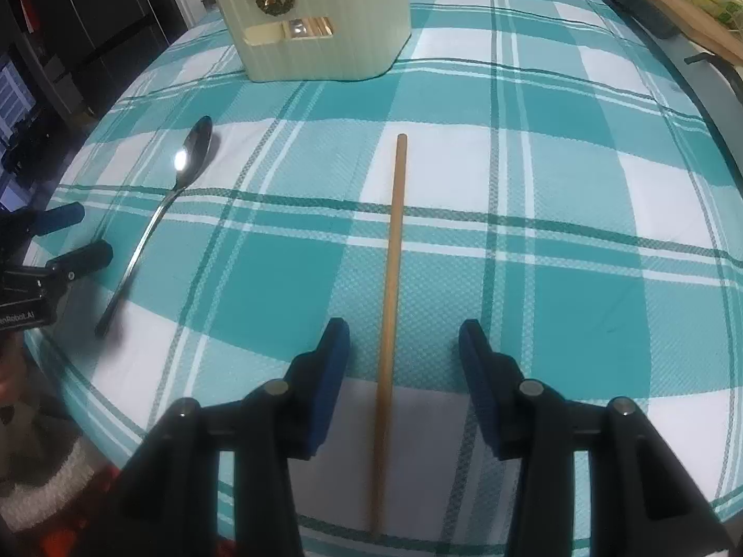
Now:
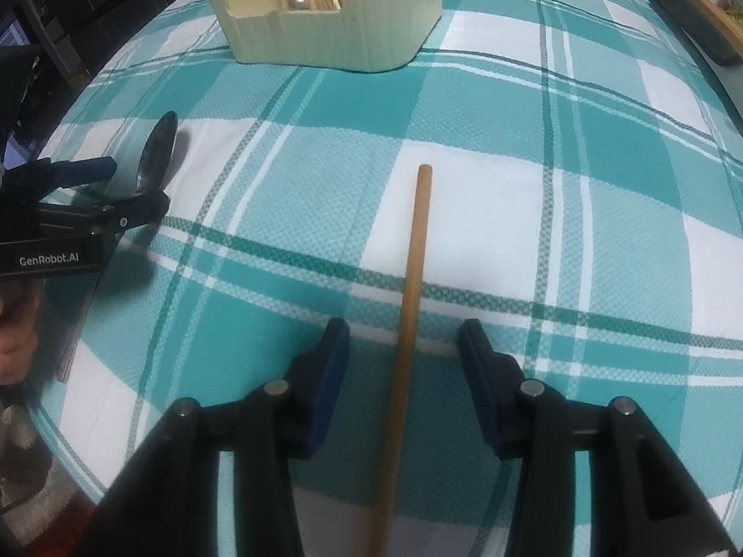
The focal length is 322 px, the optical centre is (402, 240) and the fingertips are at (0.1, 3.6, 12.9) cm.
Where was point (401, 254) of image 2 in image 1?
[388, 191]
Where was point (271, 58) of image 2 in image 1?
[280, 76]
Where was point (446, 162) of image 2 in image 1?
[418, 132]
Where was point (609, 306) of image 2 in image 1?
[552, 214]
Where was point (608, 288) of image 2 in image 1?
[550, 202]
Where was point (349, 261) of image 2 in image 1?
[351, 198]
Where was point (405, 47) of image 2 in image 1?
[384, 59]
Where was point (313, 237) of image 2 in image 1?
[324, 187]
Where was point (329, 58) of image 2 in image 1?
[327, 72]
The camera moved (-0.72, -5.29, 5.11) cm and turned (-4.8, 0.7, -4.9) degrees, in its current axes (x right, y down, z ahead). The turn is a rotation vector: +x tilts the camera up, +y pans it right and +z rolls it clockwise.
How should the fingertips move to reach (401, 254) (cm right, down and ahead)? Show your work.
Same point in image 1: (388, 191)
Lens distortion: small
With the camera's turn undone = (388, 191) rotated by (4.8, -0.7, 4.9) degrees = (389, 162)
Disparity in y = 162 − 254 = -92 px
Pixels from centre = 162 − 240 = -78 px
Depth = (focal length × move down − pixels from centre × move ahead) / disparity = (322 × (-5.29) − (-78) × 5.11) / (-92) = (-1703.38 − (-398.58)) / (-92) = -1304.8 / (-92) = 14.2 cm
Right of the camera = (x − centre x) × depth / focal length = (401 − 402) × 14.2 / 322 = 0.0 cm
Down from the camera = (y − centre y) × depth / focal length = (254 − 240) × 14.2 / 322 = 0.6 cm
From the fingertips = (right, down, depth) − fingertips = (0.0, 0.6, 14.2) − (0.1, 3.6, 12.9) = (-0.1, -3.0, 1.3) cm
Between the fingers? no
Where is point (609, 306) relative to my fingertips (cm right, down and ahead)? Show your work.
Same point in image 1: (552, 214)
Lens distortion: too large to triangulate
Depth by eye ≈ 12.4 cm
Right of the camera ≈ 9.6 cm
Down from the camera ≈ 3.0 cm
From the fingertips = (right, down, depth) − fingertips = (9.6, 3.0, 12.4) − (0.1, 3.6, 12.9) = (9.5, -0.6, -0.5) cm
Between the fingers? no
